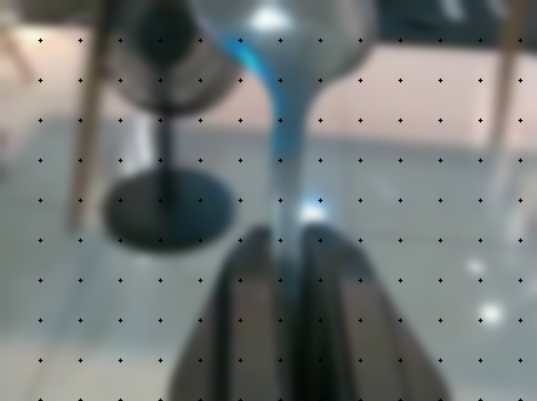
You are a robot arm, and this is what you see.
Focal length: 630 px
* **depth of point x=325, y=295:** 3.3 inches
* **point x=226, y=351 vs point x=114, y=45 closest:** point x=226, y=351
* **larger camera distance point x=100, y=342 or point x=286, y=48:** point x=100, y=342
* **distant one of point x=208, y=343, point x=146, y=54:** point x=146, y=54
